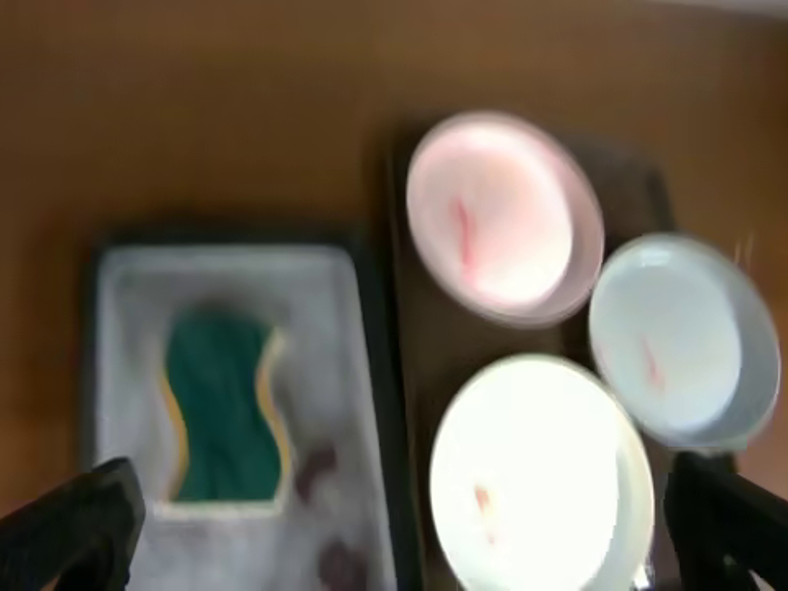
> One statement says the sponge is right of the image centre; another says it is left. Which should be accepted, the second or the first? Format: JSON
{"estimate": "the second"}
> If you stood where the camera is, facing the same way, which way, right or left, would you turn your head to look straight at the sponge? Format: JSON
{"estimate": "left"}
